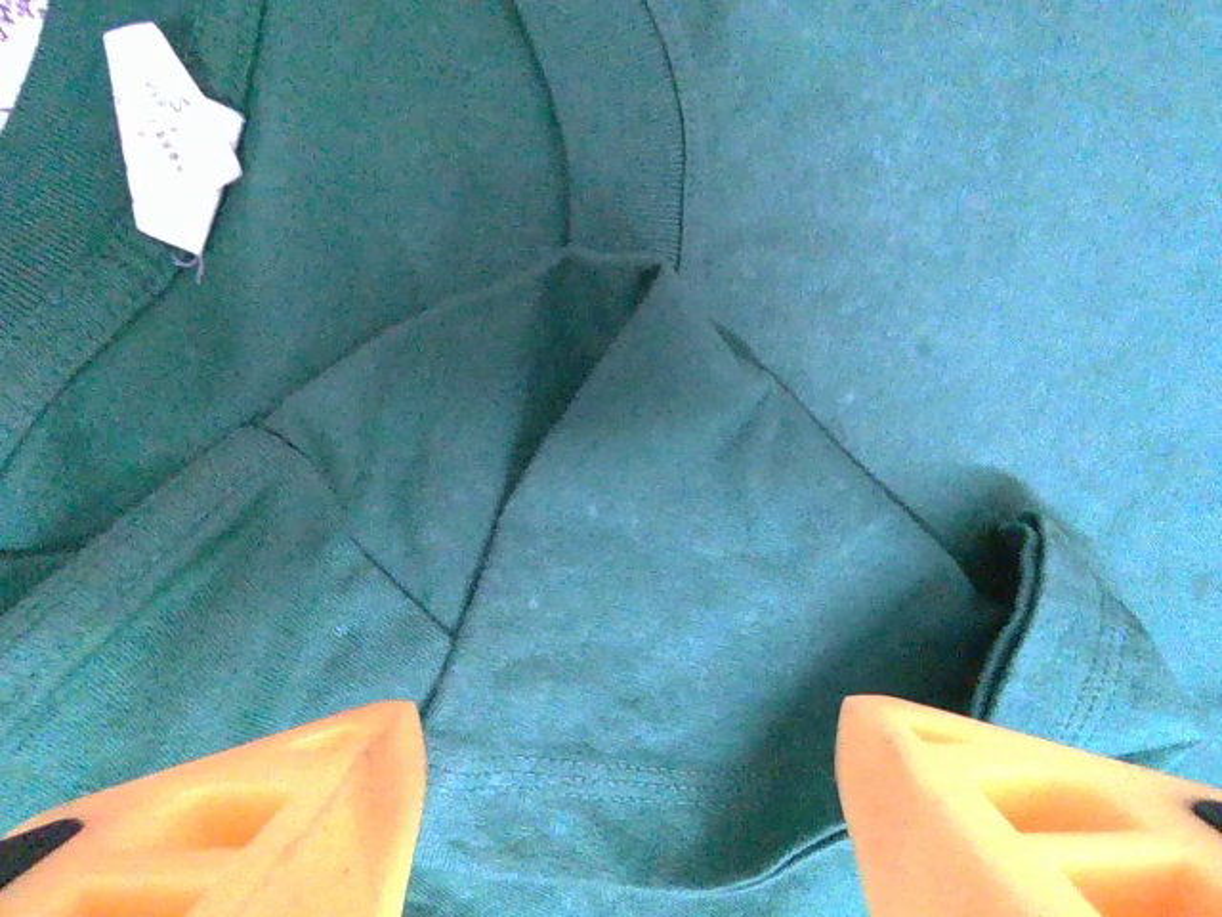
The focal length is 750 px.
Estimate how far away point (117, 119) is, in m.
0.124
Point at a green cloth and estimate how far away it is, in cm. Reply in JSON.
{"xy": [478, 447], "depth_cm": 14.5}
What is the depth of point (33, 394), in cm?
12.4
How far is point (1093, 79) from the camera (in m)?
0.181
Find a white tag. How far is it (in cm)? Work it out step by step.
Location: (180, 134)
Endpoints: (166, 40), (202, 251)
Size in the image = sqrt((202 - 166)^2 + (251 - 40)^2) = 214 px
True size ≈ 3.4 cm
Distance = focal length * true size / size in the image = 750 * 3.4 / 214 = 11.9 cm
